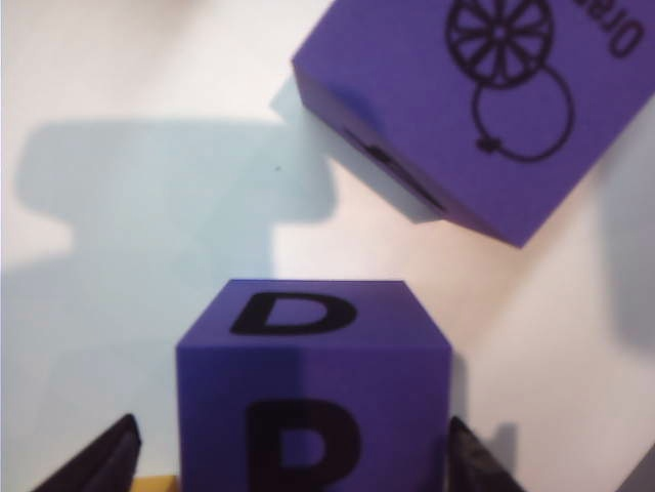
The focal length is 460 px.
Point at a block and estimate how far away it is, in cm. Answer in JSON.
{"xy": [312, 383], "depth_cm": 8.5}
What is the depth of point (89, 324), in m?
0.134
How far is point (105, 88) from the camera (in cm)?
12.2
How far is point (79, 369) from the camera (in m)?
0.136
